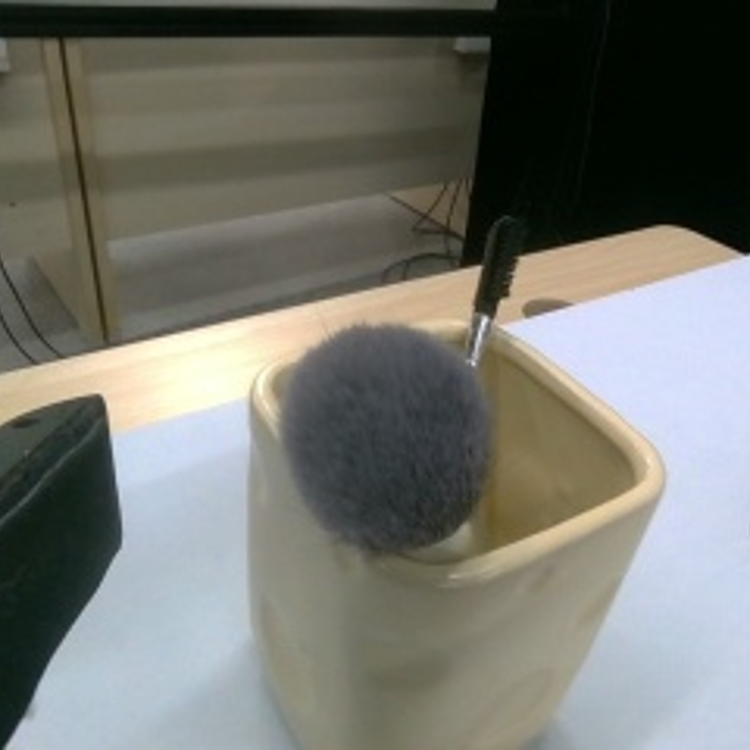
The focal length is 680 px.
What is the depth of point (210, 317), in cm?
162.9
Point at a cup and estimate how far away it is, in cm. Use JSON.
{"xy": [451, 576], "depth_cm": 12.3}
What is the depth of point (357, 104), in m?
1.564
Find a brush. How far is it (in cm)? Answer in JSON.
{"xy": [389, 432], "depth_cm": 9.3}
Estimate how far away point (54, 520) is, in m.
0.076
